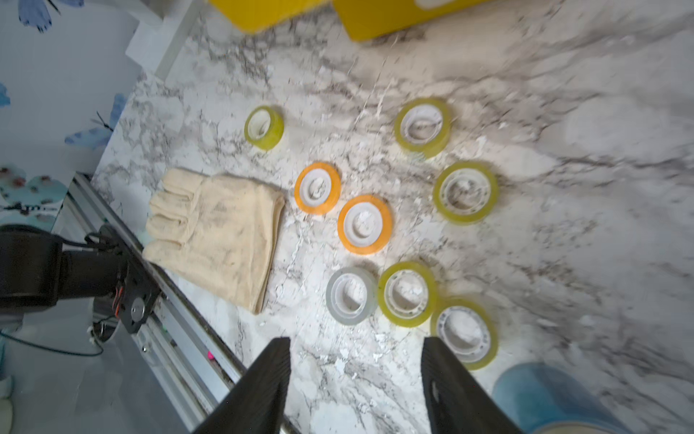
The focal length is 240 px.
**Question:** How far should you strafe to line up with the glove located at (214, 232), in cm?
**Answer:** Left by 17.4 cm

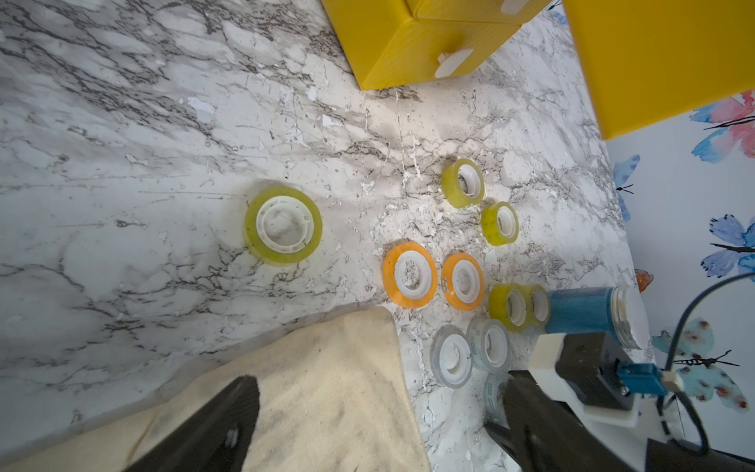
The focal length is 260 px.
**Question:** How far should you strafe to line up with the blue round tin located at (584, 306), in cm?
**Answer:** Right by 23.2 cm

